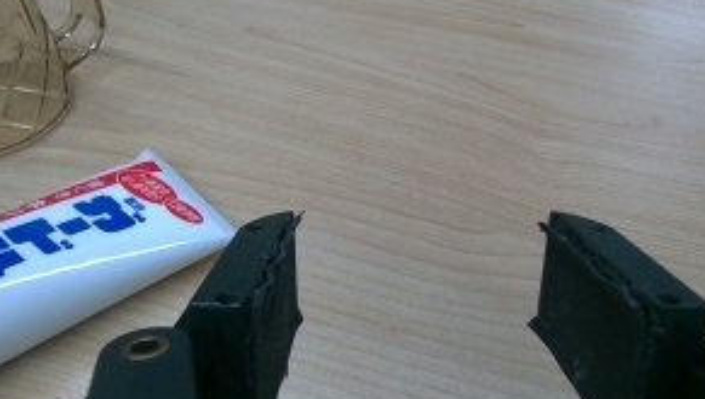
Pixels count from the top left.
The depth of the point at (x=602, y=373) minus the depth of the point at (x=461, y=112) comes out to -16.6 cm.
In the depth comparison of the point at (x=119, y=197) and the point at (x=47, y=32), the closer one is the point at (x=119, y=197).
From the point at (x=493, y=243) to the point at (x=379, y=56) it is 12.5 cm.
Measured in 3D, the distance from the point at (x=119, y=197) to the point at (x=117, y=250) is 2.4 cm.
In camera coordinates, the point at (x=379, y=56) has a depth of 27.3 cm.
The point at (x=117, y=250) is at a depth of 16.8 cm.
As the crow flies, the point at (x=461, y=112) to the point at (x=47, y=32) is 18.1 cm.
